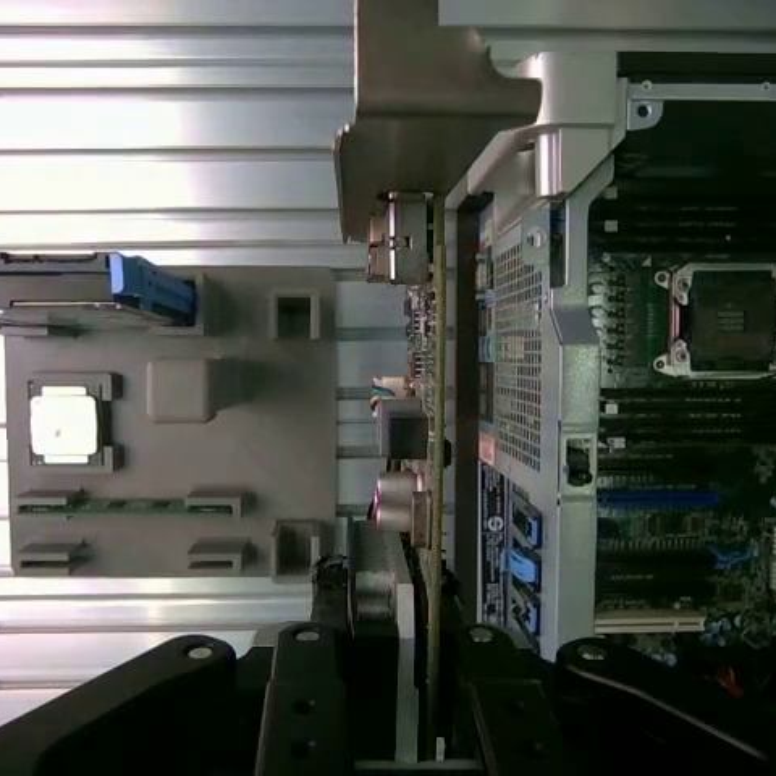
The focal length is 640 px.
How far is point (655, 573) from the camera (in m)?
0.420
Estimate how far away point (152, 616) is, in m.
0.433
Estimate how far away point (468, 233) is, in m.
0.406
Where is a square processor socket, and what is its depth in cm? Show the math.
Location: (731, 311)
Opposite edges: (727, 264), (727, 379)
Size in pixels = 379 - 264 = 115 px
Actual size ~ 7.4 cm
Depth = focal length * actual size / size in pixels = 640 * 7.4 / 115 = 41.2 cm
